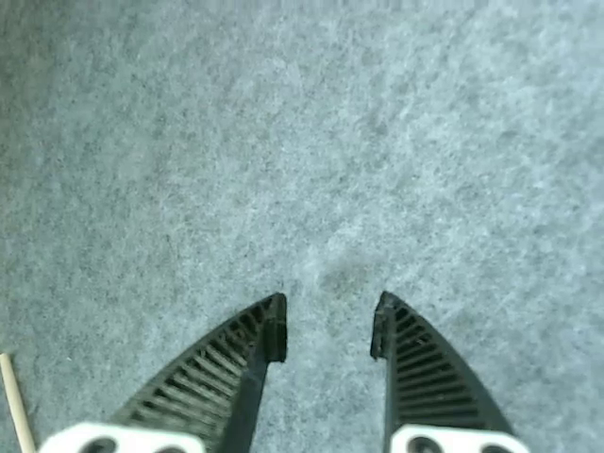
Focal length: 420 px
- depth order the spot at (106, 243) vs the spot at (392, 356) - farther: The spot at (106, 243).
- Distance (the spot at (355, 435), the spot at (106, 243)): 5.8 in.
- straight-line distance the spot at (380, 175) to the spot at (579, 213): 2.4 in.
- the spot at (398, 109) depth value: 5.9 in.
